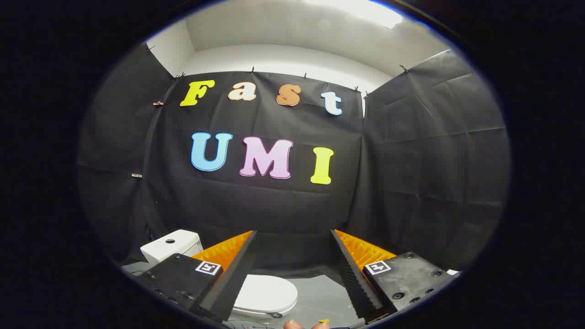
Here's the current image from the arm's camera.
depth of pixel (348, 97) It's roughly 1199 mm from the lens.
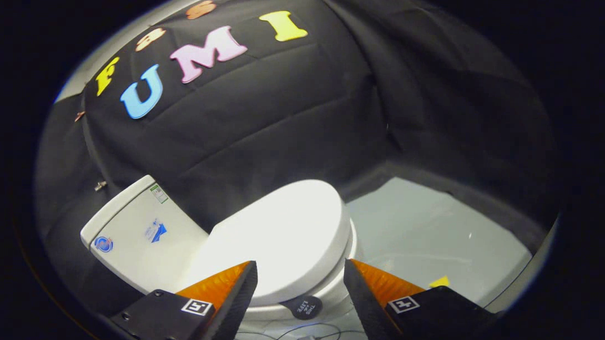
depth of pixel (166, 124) It's roughly 718 mm from the lens.
